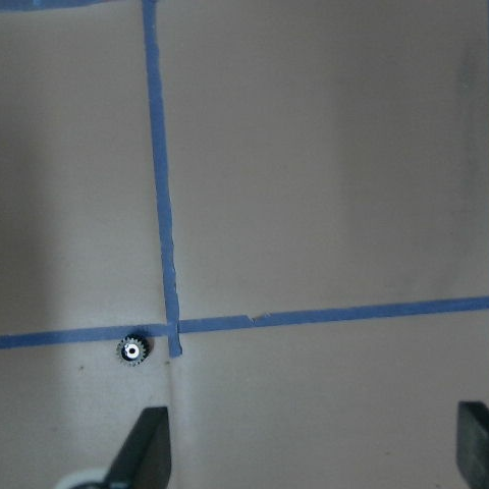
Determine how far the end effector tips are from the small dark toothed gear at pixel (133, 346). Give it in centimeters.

22.2

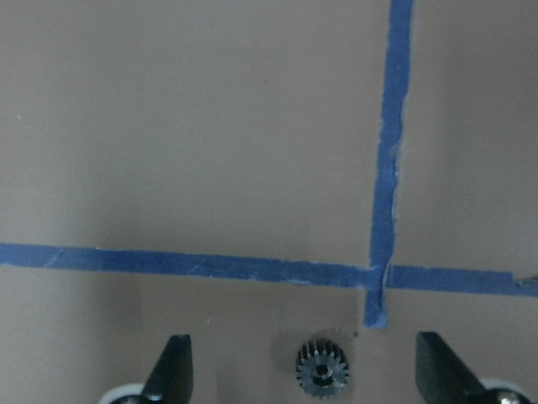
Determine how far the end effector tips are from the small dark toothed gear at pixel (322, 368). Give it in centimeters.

1.6

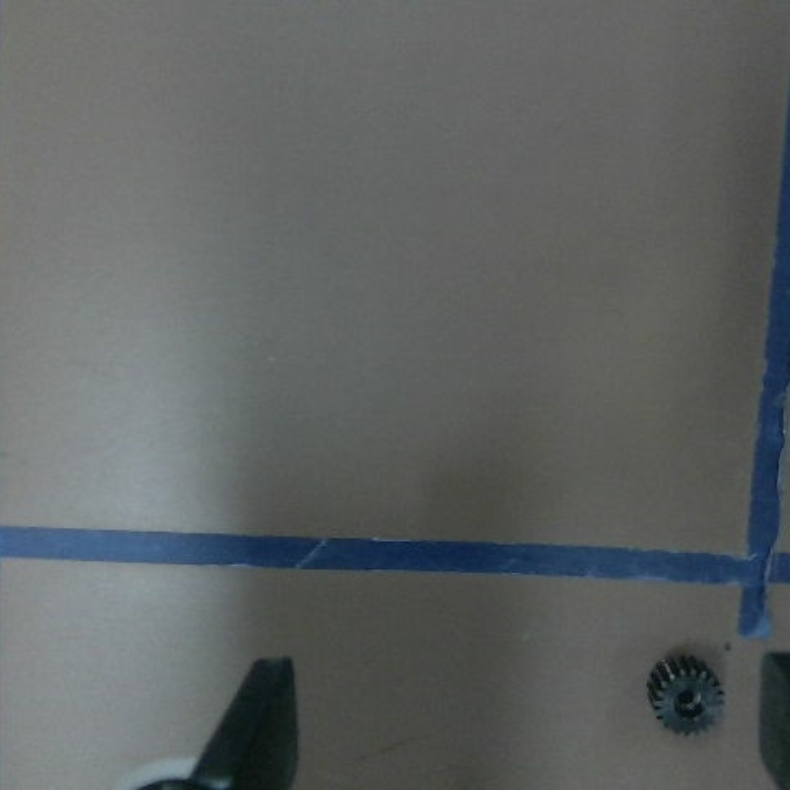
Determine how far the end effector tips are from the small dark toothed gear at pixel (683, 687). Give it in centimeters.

10.1

